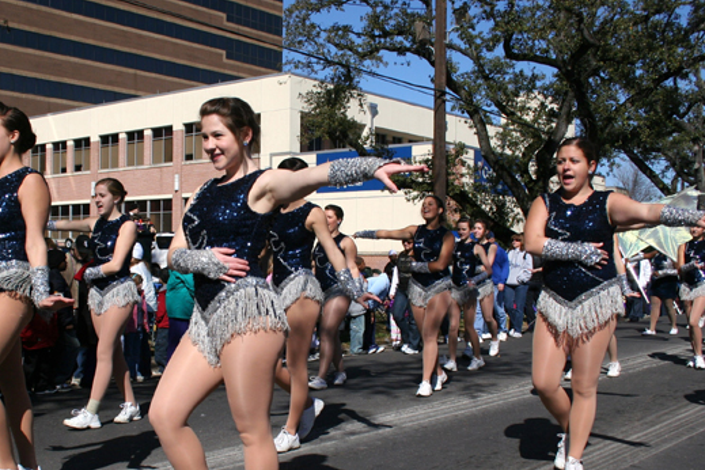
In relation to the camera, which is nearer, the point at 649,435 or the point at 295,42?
the point at 649,435

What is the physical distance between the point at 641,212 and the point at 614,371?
5.52 metres

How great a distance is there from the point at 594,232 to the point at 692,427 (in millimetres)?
2837

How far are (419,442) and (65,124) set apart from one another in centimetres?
4688

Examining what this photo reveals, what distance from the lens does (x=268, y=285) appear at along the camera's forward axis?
3.57m

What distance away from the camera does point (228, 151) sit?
142 inches

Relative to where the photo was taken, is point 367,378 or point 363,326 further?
point 363,326

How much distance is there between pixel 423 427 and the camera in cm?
668

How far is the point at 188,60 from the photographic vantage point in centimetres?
6640

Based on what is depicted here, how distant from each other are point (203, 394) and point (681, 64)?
65.5 ft

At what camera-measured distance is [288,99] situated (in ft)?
126

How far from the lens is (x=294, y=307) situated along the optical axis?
19.7ft

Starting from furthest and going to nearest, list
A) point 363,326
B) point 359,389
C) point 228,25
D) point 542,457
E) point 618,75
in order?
1. point 228,25
2. point 618,75
3. point 363,326
4. point 359,389
5. point 542,457

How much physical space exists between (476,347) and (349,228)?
95.2ft

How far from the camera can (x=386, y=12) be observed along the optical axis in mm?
22878

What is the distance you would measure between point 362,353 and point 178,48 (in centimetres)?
5774

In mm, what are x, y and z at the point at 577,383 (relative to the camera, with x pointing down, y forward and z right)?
(956, 5052, 1438)

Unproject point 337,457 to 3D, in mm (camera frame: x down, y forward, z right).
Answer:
(1610, 5557, -109)

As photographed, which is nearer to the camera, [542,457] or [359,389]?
[542,457]

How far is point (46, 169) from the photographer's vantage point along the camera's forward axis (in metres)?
49.6

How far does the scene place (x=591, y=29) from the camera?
20.7m

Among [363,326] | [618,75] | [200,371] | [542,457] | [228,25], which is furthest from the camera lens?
[228,25]

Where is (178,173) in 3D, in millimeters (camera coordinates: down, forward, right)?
(-3421, 42757, -9655)
